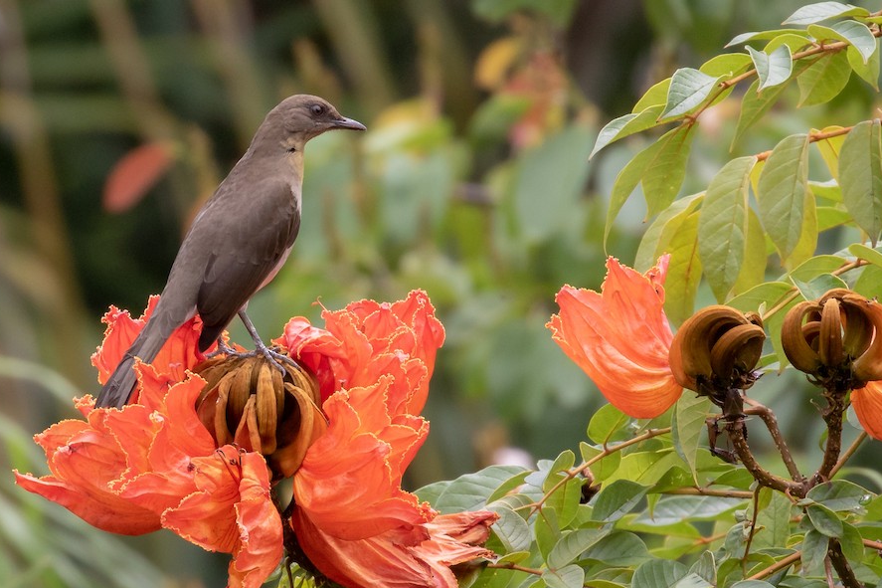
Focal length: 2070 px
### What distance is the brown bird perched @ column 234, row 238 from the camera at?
Roughly 114.3 centimetres

